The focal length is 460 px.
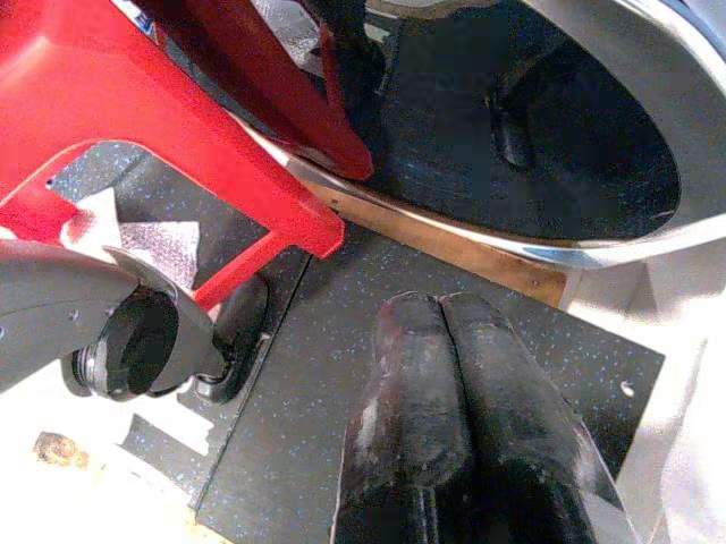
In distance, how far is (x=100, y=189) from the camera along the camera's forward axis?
27.65 inches

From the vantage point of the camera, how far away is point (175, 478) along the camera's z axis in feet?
2.154

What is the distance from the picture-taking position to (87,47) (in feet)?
0.797

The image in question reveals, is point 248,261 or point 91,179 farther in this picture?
point 91,179

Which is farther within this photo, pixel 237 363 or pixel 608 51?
pixel 237 363

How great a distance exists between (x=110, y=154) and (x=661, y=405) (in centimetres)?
84.6

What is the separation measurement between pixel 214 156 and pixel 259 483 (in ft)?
1.572

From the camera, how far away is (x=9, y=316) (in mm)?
229

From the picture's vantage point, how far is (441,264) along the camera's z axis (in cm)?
64.5

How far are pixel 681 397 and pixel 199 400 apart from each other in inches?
25.02

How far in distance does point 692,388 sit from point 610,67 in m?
0.552

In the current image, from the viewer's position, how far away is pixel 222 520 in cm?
64.4

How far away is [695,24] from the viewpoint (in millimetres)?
142

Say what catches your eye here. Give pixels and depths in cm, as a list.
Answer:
- red stool [146, 102]: 28.6 cm
- dark floor mat [339, 373]: 64.0 cm

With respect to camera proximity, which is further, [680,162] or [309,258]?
[309,258]

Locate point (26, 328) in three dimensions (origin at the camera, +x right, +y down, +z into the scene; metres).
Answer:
(-0.181, 0.030, 0.242)

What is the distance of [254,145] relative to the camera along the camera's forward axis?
15.59 inches

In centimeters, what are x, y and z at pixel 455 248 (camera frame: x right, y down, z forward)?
(13.0, -3.3, 67.3)
